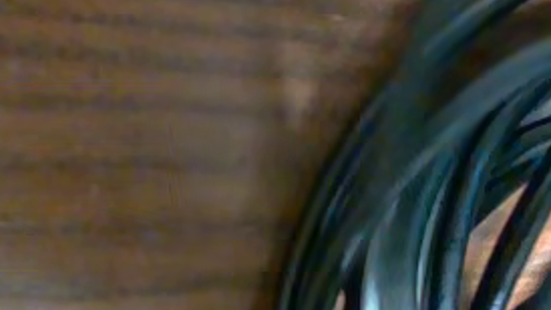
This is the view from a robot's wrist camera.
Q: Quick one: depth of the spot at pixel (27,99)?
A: About 7.1 cm
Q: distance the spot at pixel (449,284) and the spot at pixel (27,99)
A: About 5.9 cm
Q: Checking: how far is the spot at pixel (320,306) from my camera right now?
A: About 8.7 cm
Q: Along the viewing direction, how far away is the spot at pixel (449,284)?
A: About 9.0 cm
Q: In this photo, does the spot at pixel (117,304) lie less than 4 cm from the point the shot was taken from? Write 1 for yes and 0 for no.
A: 0
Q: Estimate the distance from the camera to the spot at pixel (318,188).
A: About 8.7 cm
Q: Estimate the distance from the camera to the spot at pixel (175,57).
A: About 7.6 cm
